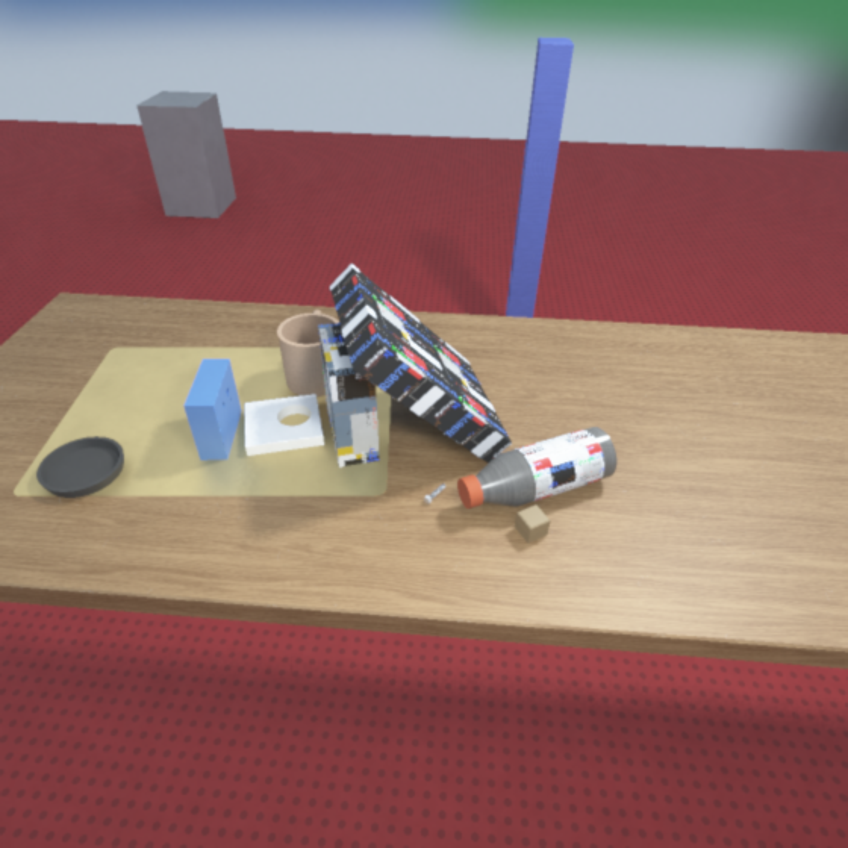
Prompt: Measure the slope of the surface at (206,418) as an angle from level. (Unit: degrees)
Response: around 90°

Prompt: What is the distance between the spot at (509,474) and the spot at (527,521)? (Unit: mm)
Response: around 46 millimetres

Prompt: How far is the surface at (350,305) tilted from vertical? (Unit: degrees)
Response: around 46°

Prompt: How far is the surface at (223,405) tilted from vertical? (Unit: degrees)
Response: around 1°

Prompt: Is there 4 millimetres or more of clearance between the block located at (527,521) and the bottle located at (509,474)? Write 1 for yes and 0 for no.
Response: 1

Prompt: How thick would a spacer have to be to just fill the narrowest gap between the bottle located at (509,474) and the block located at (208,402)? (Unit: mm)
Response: around 248 millimetres

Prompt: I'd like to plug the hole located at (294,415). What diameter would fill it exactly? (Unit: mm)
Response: around 38 millimetres

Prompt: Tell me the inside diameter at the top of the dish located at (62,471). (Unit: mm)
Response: around 74 millimetres

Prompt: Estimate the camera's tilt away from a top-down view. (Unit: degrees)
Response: around 50°

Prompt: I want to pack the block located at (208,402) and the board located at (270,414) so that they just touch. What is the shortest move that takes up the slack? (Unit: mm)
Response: around 6 millimetres

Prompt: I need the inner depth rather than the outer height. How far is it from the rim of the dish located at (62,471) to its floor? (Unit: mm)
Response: around 9 millimetres

